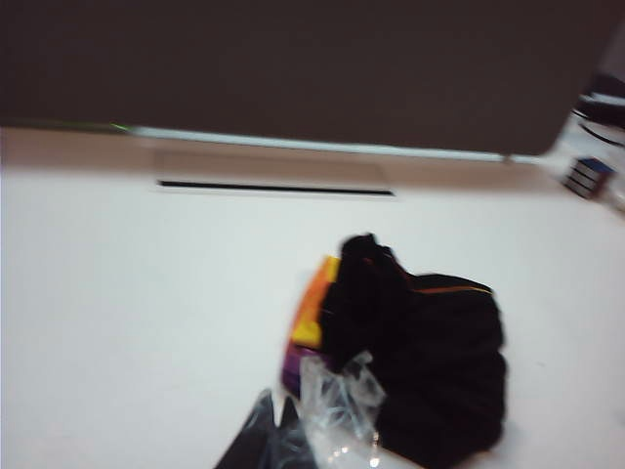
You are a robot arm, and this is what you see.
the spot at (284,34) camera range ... 64 cm.
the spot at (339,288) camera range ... 46 cm.
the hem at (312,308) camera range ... 48 cm.
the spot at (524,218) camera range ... 78 cm.
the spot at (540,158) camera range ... 99 cm.
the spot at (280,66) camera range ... 68 cm.
